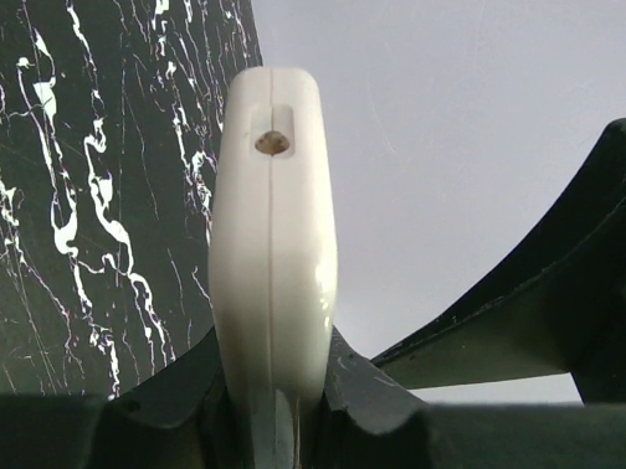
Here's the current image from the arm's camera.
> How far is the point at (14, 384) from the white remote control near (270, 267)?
0.208 m.
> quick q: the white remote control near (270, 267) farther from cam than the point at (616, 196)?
No.
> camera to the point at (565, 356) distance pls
0.174 m.
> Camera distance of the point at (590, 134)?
0.652 m.
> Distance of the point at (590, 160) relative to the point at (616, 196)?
0.015 m.
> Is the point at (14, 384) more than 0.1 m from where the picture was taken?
Yes.
